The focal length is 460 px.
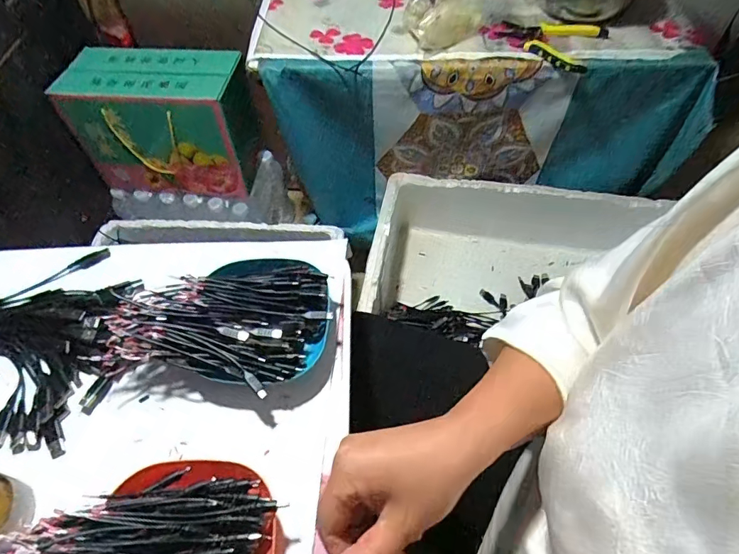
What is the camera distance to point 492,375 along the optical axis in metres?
0.356

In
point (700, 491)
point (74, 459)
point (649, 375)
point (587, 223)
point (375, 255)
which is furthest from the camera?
point (587, 223)

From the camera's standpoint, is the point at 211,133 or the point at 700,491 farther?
the point at 211,133

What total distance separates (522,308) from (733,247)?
0.206 meters

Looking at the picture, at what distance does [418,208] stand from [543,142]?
26.3cm

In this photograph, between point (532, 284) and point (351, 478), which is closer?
point (351, 478)

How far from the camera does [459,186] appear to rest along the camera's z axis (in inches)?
35.41

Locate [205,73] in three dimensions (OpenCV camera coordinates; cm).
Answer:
(-30.0, -37.2, 82.7)

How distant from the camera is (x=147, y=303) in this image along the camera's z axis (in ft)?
1.392

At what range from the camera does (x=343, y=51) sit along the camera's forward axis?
0.735 metres

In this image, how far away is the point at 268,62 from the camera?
27.57 inches

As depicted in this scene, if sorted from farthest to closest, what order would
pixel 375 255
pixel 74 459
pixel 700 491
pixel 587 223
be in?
pixel 587 223 → pixel 375 255 → pixel 74 459 → pixel 700 491

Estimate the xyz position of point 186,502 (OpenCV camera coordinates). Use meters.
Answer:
(-0.139, 0.171, 0.342)

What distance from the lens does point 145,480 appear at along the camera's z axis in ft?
1.175

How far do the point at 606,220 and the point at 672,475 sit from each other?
0.777m

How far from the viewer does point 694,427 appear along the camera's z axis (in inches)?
8.87

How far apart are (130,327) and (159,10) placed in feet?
2.436

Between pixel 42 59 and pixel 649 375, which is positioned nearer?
pixel 649 375

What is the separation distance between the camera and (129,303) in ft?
1.384

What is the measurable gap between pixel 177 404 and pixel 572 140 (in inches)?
31.44

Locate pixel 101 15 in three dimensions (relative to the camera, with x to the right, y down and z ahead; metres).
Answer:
(-0.542, -0.529, 0.907)

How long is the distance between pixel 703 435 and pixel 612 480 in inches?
2.25

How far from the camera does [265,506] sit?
0.344 m
